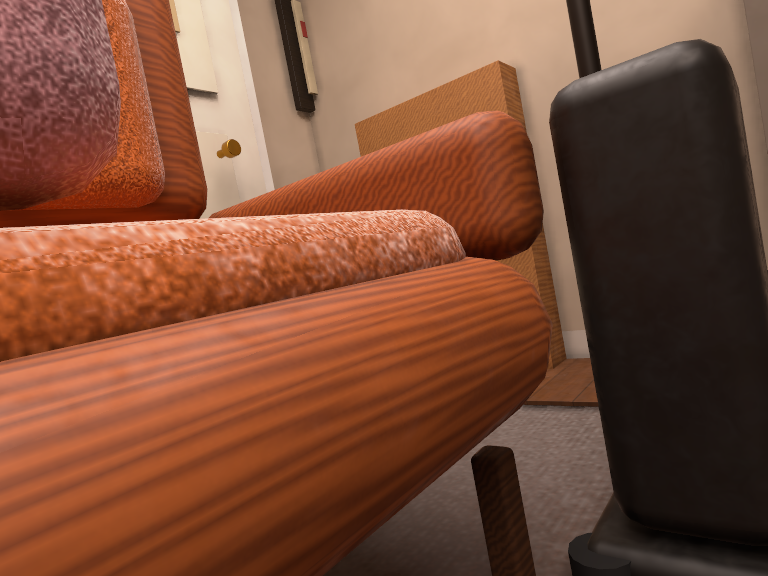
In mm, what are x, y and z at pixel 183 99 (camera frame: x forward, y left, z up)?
(1072, 430, 404)

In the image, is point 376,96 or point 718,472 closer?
point 718,472

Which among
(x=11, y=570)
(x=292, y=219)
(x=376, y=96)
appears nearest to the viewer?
(x=11, y=570)

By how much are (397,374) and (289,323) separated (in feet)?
0.30

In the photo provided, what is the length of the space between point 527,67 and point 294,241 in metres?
1.76

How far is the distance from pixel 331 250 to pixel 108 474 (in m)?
0.26

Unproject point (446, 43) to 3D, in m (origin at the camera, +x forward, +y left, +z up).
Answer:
(2.055, -0.257, 1.004)

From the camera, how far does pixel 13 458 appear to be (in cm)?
20.2

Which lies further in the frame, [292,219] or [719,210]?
[719,210]

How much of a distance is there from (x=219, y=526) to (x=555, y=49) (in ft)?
6.45

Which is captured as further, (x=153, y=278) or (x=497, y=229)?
(x=497, y=229)

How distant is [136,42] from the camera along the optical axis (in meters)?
0.98

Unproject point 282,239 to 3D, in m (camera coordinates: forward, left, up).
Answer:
(0.410, 0.083, 0.040)

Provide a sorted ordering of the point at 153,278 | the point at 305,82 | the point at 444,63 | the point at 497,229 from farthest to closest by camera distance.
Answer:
the point at 305,82 > the point at 444,63 > the point at 497,229 > the point at 153,278

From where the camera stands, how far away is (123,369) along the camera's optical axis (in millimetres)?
259

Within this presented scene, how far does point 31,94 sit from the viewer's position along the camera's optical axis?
1.102 ft

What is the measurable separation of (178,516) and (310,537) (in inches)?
3.64

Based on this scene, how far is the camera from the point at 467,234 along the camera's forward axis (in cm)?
71.5

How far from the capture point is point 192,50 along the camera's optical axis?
1.86 metres

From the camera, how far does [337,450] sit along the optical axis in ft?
1.02

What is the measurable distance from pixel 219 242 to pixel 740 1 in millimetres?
1797

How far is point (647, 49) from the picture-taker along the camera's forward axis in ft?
5.34

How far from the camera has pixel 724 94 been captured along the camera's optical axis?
0.58 meters
